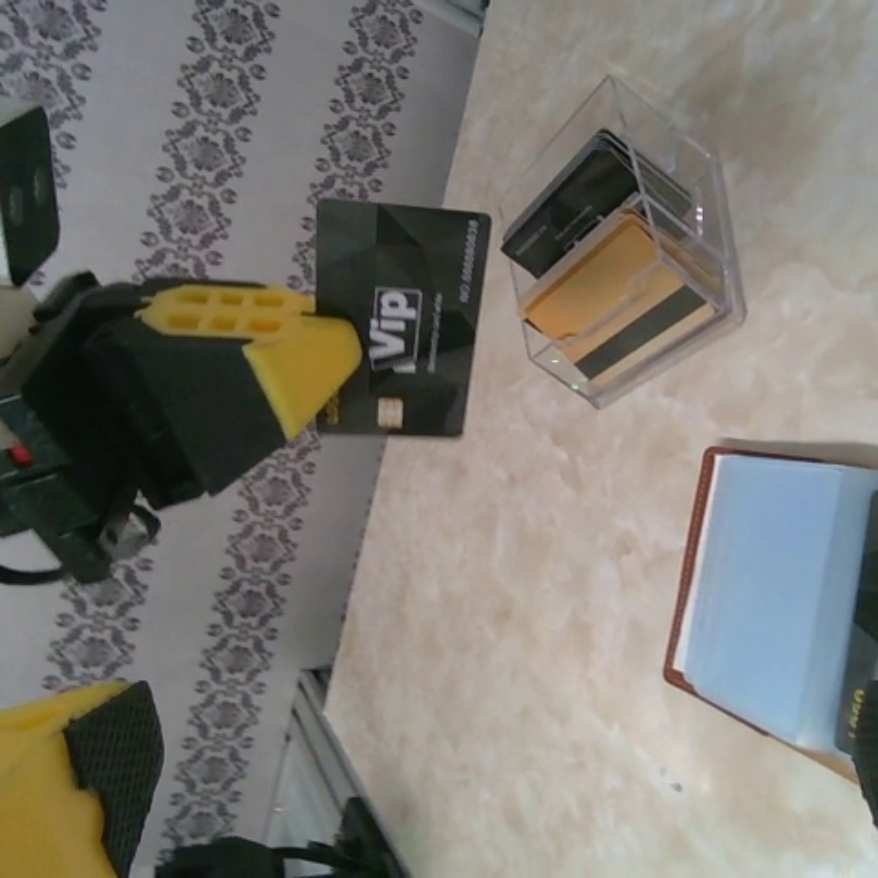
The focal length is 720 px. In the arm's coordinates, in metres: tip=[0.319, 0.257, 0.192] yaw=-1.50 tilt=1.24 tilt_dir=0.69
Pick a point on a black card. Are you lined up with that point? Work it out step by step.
Black card: at (399, 319)
Spot straight below the gripper: right of the picture
Offset right in the picture ≈ -0.103 m
Offset up in the picture ≈ 0.132 m
Picture right, in the arm's axes = (cos(yaw), sin(yaw)) = (cos(-1.50), sin(-1.50)) = (0.071, -0.997)
Picture up, in the arm's axes = (-sin(yaw), cos(yaw)) = (0.997, 0.071)
Move = offset right × picture right + offset up × picture up = -0.103 × (0.071, -0.997) + 0.132 × (0.997, 0.071) = (0.124, 0.112) m
Target = tip + move = (0.319, 0.257) + (0.124, 0.112) = (0.443, 0.369) m
Length of the move = √(0.124² + 0.112²) = 0.167 m
Lined up (within 0.02 m)? 0.167 ≥ 0.02, so no
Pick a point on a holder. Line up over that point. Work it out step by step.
Holder: at (778, 586)
Spot straight below the gripper: right of the picture
Offset right in the picture ≈ -0.085 m
Offset up in the picture ≈ 0.055 m
Picture right, in the arm's axes = (cos(yaw), sin(yaw)) = (cos(-1.50), sin(-1.50)) = (0.071, -0.997)
Picture up, in the arm's axes = (-sin(yaw), cos(yaw)) = (0.997, 0.071)
Move = offset right × picture right + offset up × picture up = -0.085 × (0.071, -0.997) + 0.055 × (0.997, 0.071) = (0.049, 0.089) m
Target = tip + move = (0.319, 0.257) + (0.049, 0.089) = (0.368, 0.346) m
Length of the move = √(0.049² + 0.089²) = 0.102 m
Lined up to begin with (within 0.02 m)? 0.102 ≥ 0.02, so no
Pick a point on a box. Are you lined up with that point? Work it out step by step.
Box: at (624, 240)
Spot straight below the gripper: right of the picture
Offset right in the picture ≈ -0.102 m
Offset up in the picture ≈ 0.208 m
Picture right, in the arm's axes = (cos(yaw), sin(yaw)) = (cos(-1.50), sin(-1.50)) = (0.071, -0.997)
Picture up, in the arm's axes = (-sin(yaw), cos(yaw)) = (0.997, 0.071)
Move = offset right × picture right + offset up × picture up = -0.102 × (0.071, -0.997) + 0.208 × (0.997, 0.071) = (0.200, 0.116) m
Target = tip + move = (0.319, 0.257) + (0.200, 0.116) = (0.519, 0.373) m
Length of the move = √(0.200² + 0.116²) = 0.231 m
Lined up (within 0.02 m)? 0.231 ≥ 0.02, so no
